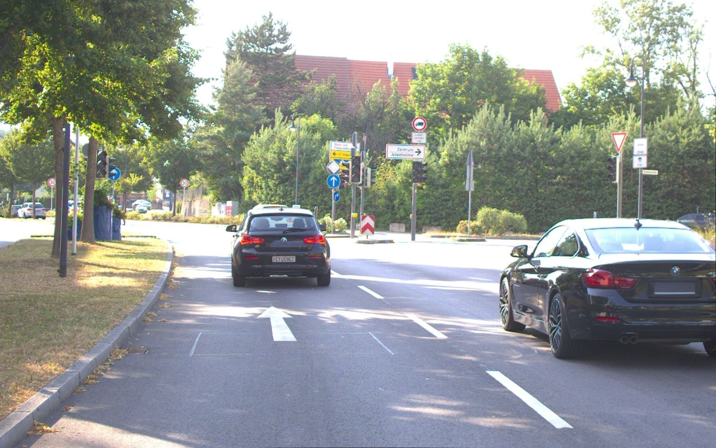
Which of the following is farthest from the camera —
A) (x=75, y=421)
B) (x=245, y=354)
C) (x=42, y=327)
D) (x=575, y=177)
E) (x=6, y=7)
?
(x=575, y=177)

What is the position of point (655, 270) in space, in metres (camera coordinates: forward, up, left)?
(11.51, -0.45, -2.70)

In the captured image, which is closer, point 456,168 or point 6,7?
point 6,7

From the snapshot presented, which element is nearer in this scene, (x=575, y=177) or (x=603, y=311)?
(x=603, y=311)

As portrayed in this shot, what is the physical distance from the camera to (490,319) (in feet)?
56.4

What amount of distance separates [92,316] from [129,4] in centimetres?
383

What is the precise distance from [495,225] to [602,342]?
4968 cm

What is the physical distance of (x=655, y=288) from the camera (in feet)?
37.7

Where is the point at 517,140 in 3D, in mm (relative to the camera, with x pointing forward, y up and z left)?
(70261, 4288, -8917)

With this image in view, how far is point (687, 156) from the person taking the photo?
65790 mm

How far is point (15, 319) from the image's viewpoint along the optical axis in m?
15.1

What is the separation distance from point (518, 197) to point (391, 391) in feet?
201

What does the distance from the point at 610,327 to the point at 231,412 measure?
384 centimetres

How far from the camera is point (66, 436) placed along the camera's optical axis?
8.36 metres

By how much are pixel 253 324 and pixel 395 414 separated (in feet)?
23.2

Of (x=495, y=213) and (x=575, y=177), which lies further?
(x=575, y=177)

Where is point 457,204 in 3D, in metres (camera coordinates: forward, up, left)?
(72.44, 0.84, -5.74)

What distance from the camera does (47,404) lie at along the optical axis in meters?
8.97

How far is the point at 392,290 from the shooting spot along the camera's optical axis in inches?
878

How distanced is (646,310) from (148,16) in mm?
7809

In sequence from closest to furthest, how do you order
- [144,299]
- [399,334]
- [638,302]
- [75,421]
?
1. [75,421]
2. [638,302]
3. [399,334]
4. [144,299]

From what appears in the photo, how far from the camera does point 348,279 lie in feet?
83.9

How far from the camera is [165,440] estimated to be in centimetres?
822
